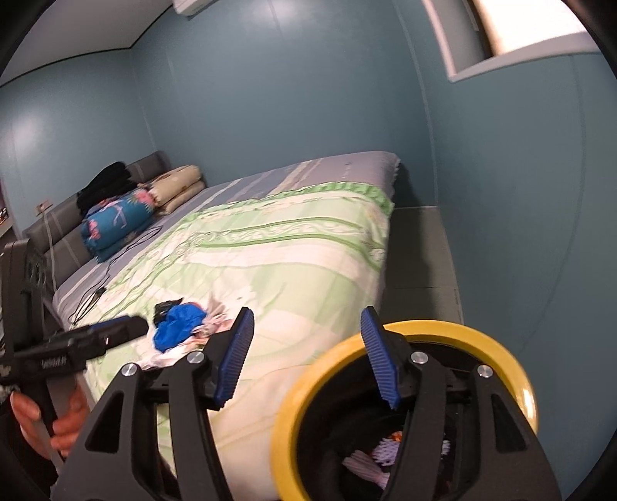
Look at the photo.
- Pick the farther one: the surface at 276,397 or the surface at 327,121.
(A) the surface at 327,121
(B) the surface at 276,397
- A
- The surface at 323,205 or the surface at 269,262, farther from camera?
(A) the surface at 269,262
(B) the surface at 323,205
- B
- Check whether the distance from the camera to the surface at 358,296 is below 0.3 metres.
(A) No
(B) Yes
- A
- What is the Euclidean distance between the surface at 259,98 and the surface at 323,205?
(A) 0.72 metres
(B) 6.02 metres
(C) 2.96 metres
(D) 1.46 metres
- D
- So how far is the surface at 358,296 from the surface at 276,397?
(A) 0.63 metres
(B) 0.24 metres
(C) 0.15 metres
(D) 0.39 metres
- B
- For this image, determine the depth of the surface at 259,98.
(A) 1.57 metres
(B) 1.02 metres
(C) 0.67 metres
(D) 2.41 metres
- A
- i need the depth for the surface at 400,223
(A) 1.55 metres
(B) 2.96 metres
(C) 5.64 metres
(D) 10.75 metres
- A
- Measure how far the surface at 400,223 and the surface at 269,262 are from each other.
(A) 1.27 metres
(B) 0.28 metres
(C) 2.71 metres
(D) 0.60 metres
- A
